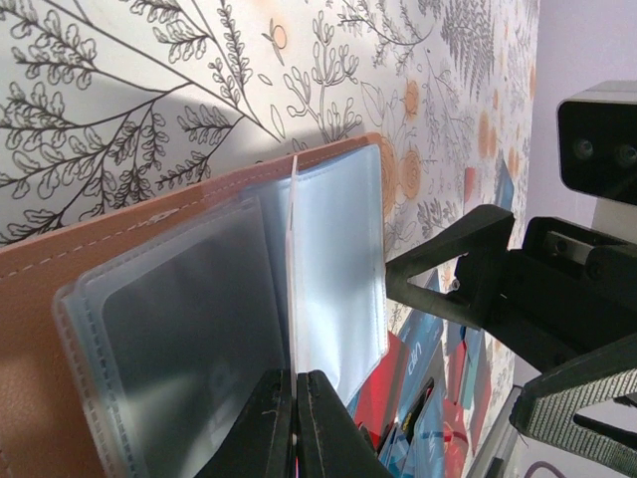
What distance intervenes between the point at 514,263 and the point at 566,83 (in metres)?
0.557

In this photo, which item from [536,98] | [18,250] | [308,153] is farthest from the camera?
[536,98]

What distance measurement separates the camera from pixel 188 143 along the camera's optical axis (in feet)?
0.343

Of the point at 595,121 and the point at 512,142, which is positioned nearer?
the point at 595,121

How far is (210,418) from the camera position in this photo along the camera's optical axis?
0.329 feet

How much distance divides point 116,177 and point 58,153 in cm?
1.3

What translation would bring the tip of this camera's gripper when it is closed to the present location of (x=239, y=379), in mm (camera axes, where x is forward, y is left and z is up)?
(14, 15, -2)

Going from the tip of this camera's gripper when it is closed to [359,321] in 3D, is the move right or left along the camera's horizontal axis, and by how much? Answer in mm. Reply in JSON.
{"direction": "right", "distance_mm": 21}

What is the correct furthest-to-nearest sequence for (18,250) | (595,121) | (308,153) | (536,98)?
(536,98) > (595,121) > (308,153) > (18,250)

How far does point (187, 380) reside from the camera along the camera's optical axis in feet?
0.303

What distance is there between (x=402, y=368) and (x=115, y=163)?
0.655 ft

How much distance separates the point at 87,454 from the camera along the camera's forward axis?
0.258 ft

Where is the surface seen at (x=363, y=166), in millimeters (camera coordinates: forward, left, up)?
(160, -16, 27)

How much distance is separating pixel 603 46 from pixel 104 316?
2.522 ft

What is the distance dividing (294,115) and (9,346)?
10.4 centimetres

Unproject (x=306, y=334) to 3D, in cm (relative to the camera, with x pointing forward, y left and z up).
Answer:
(13.7, 0.4, -3.0)

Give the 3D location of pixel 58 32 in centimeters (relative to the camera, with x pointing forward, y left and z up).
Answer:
(7.6, 4.8, 3.8)

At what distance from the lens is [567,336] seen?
0.674 ft

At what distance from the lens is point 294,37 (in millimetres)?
138

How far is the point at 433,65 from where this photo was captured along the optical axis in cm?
25.6

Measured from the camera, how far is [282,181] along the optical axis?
120 mm

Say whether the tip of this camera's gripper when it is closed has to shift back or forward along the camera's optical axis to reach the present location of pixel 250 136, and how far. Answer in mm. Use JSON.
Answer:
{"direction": "forward", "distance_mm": 29}

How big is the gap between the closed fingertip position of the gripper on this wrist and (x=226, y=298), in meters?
0.027

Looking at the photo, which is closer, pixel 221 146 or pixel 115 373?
pixel 115 373

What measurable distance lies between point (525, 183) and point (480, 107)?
29.1cm

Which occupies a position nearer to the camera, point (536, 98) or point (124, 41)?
point (124, 41)

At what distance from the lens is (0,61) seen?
68 mm
